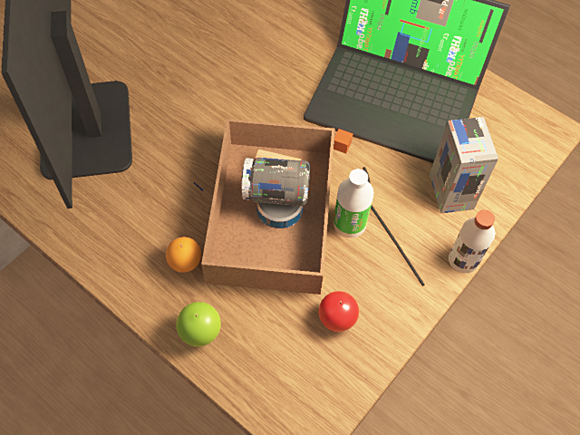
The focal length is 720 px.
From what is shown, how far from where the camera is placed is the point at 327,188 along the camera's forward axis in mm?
1248

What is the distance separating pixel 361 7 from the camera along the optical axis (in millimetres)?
1423

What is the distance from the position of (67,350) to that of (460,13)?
145.6 cm

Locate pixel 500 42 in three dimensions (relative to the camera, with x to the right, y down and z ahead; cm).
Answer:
(81.2, -67.6, 275.5)

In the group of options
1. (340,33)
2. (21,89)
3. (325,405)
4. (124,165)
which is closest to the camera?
(21,89)

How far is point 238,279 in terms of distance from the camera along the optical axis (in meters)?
1.207

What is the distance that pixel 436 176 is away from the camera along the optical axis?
1.314 meters

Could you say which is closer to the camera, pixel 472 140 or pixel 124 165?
pixel 472 140

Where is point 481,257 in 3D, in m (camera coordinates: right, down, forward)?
(0.325, 0.068, 1.213)

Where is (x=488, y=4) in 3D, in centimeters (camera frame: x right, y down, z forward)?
(36.8, -39.5, 133.0)

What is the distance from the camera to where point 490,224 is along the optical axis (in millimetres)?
1134

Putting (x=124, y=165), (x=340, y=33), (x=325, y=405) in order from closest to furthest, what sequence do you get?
(x=325, y=405)
(x=124, y=165)
(x=340, y=33)

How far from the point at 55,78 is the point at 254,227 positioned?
16.46 inches

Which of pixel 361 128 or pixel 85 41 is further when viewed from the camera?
pixel 85 41

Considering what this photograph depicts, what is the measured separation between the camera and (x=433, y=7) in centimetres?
137.0

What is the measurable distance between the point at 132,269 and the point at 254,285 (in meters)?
0.215

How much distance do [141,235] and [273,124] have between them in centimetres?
31.2

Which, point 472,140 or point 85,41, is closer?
point 472,140

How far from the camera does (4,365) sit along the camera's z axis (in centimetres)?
207.6

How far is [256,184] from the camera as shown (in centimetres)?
121.3

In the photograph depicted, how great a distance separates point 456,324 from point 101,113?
50.42 inches

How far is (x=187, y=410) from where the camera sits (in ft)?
6.640

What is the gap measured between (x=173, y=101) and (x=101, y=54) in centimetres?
20.1
